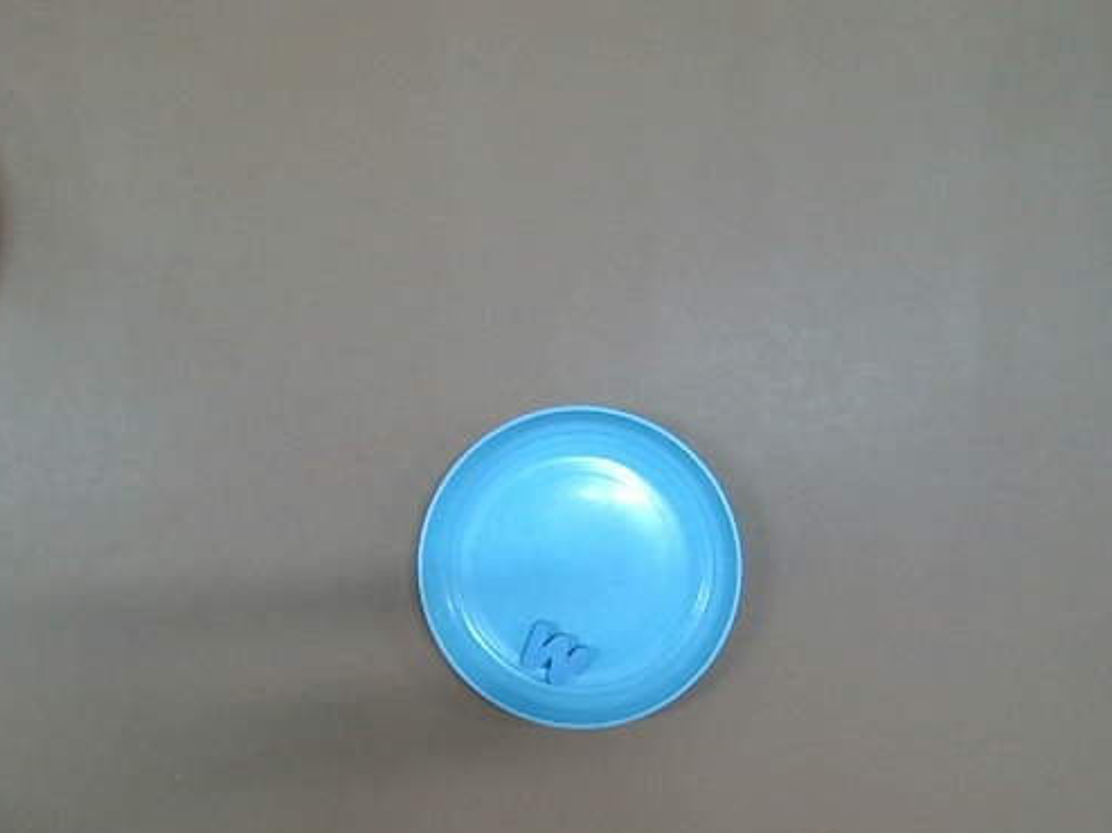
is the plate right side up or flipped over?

The plate is right side up.

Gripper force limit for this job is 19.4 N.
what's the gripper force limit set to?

The gripper force limit is 19.4 N.

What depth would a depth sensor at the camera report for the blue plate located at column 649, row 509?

54.5 cm

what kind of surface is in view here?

plain greyish-brown flat surface

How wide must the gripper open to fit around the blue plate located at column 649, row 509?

19.7 cm

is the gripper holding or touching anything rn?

No, nothing is seen being held or touched by the gripper.

